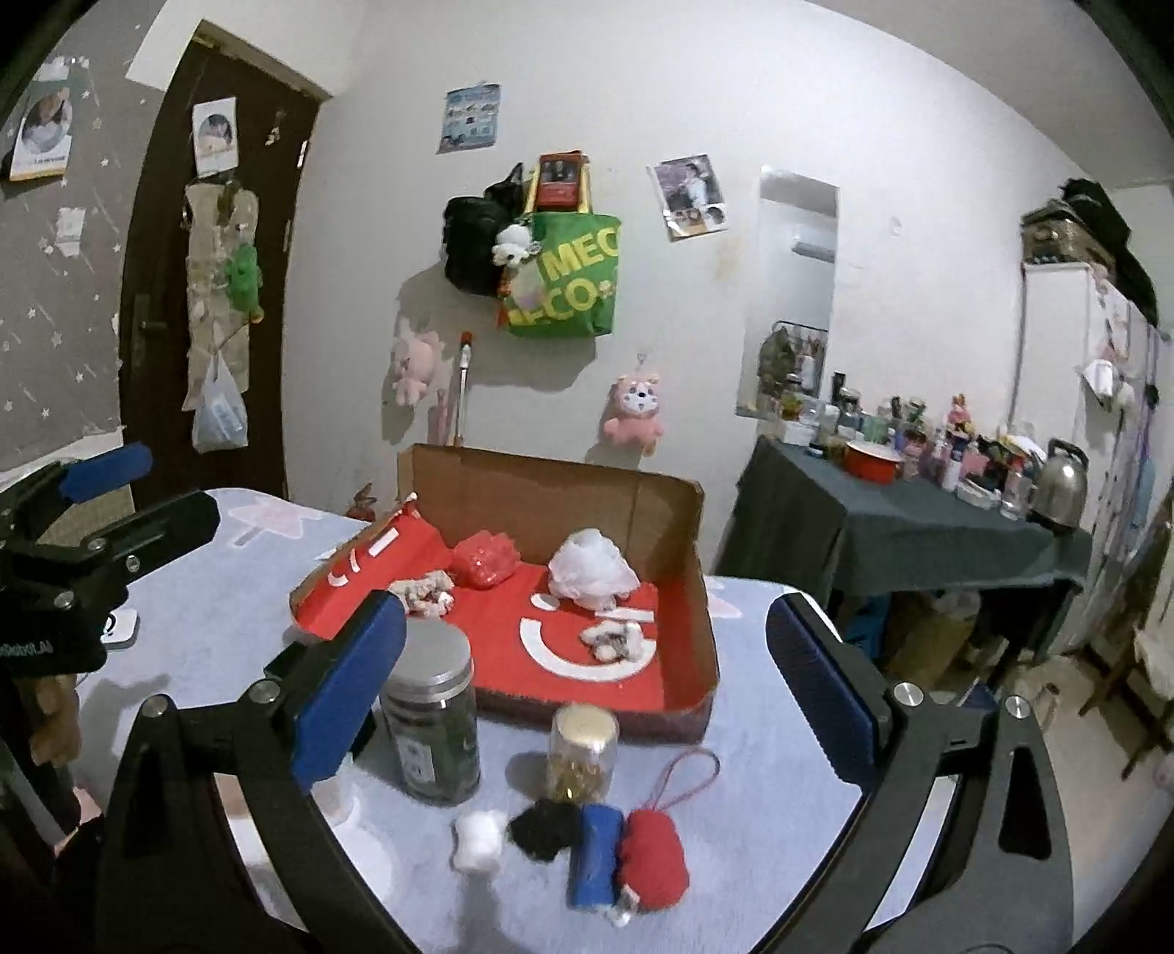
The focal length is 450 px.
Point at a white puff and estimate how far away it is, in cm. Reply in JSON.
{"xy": [593, 569], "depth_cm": 46.8}
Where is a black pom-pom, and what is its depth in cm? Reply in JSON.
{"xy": [544, 826], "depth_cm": 20.7}
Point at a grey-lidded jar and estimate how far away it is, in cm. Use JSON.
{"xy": [434, 720], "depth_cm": 20.5}
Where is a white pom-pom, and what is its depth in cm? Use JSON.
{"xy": [478, 841], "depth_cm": 19.5}
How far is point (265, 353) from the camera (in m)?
1.412
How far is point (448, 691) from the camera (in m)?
0.206
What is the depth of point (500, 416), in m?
1.519
